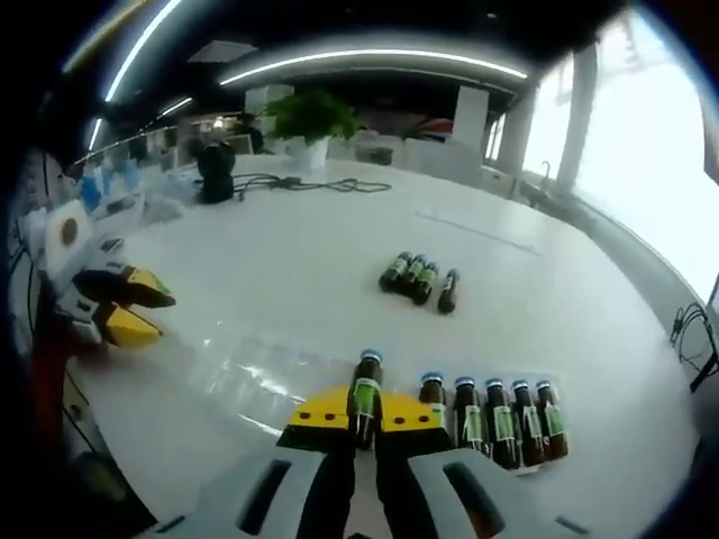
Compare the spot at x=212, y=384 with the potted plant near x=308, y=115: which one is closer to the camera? the spot at x=212, y=384
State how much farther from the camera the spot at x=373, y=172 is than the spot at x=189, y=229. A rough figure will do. ~536 millimetres
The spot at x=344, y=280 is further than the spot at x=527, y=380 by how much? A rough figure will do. ~98 millimetres
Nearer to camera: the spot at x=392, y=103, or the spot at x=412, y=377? the spot at x=412, y=377
